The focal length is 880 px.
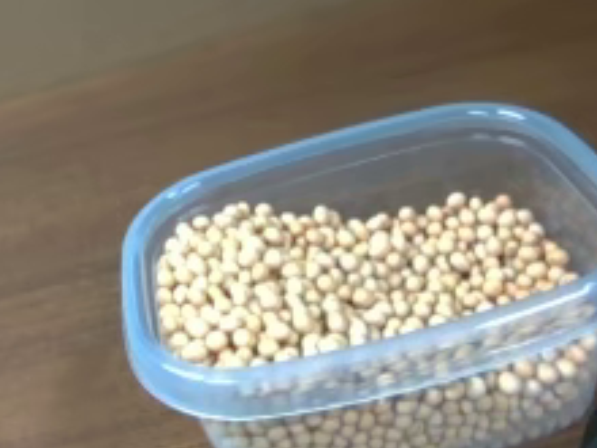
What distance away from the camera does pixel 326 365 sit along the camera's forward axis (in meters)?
0.249

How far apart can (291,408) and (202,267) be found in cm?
7.1

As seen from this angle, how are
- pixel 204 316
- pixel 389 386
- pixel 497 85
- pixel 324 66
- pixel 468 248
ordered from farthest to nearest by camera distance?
1. pixel 324 66
2. pixel 497 85
3. pixel 468 248
4. pixel 204 316
5. pixel 389 386

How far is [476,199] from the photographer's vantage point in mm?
347

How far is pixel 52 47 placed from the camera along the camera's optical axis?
590mm

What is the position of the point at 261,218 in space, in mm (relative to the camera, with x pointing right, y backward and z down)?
(-14, -328, -2)

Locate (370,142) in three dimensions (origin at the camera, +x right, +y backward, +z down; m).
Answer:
(0.026, -0.338, -0.031)

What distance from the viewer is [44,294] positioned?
16.29 inches

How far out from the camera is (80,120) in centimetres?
55.6

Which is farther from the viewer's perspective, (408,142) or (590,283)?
(408,142)

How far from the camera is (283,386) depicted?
0.817 ft

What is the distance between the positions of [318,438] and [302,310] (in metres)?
0.039

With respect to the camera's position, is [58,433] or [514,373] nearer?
[514,373]

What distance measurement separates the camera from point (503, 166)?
338 millimetres

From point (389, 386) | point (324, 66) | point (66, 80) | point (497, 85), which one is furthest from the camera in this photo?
point (66, 80)

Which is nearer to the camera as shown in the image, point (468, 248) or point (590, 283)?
point (590, 283)

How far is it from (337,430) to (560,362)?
6.6 cm

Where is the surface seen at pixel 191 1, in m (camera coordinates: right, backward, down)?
(-0.074, -0.594, -0.154)

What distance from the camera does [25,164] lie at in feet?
1.711

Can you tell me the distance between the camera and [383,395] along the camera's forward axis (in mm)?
252

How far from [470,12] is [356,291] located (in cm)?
32.3

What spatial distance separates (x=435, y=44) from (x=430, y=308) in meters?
0.277

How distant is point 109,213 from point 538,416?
25.1 centimetres
